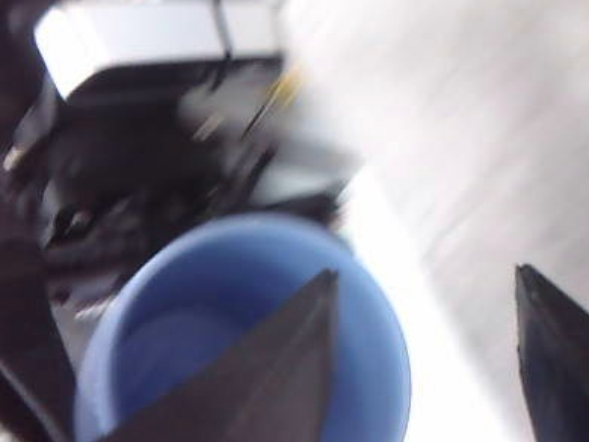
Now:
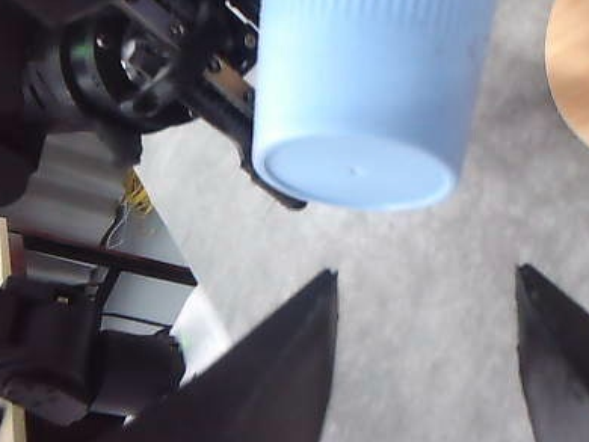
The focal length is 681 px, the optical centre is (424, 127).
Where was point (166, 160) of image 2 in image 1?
[312, 54]
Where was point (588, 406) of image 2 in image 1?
on the gripper
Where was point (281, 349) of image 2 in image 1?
on the gripper
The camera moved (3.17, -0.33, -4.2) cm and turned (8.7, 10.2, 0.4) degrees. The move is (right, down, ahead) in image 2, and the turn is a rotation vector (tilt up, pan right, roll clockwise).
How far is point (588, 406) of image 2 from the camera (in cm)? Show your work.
In image 1: it moves with the camera, so can't triangulate
Depth ≈ 8.3 cm
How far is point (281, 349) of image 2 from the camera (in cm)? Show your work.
In image 1: it moves with the camera, so can't triangulate
Depth ≈ 9.2 cm
